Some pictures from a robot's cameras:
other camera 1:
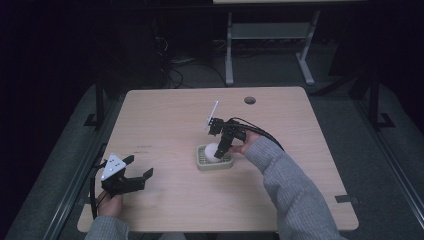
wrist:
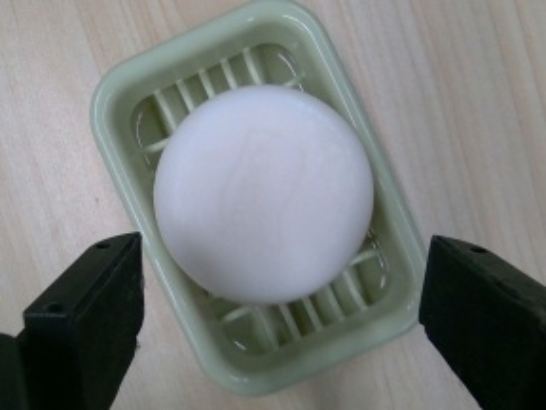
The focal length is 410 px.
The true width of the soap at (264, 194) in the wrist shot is 62 mm.
